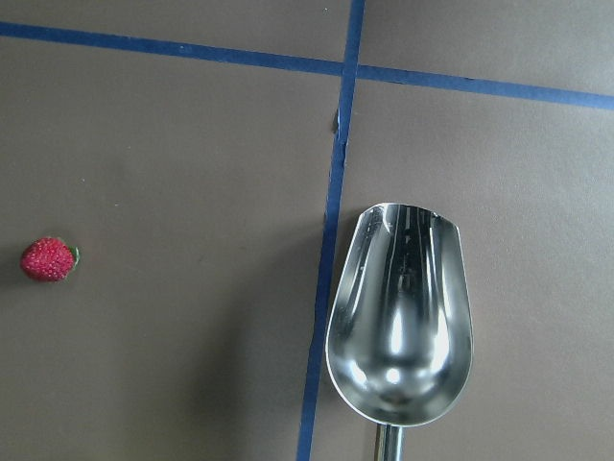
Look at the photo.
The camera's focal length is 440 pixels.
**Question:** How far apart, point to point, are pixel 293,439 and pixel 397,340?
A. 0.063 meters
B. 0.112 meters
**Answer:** B.

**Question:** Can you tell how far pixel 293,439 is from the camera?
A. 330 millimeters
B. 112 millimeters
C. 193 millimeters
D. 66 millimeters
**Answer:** A.

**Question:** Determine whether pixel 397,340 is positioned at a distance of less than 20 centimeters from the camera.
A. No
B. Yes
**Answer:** A.

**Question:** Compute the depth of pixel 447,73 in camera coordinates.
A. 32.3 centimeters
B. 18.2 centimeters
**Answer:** A.

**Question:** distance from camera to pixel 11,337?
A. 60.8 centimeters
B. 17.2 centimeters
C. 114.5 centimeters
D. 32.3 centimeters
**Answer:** D.

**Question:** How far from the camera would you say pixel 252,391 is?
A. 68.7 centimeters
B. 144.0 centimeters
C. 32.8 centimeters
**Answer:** C.

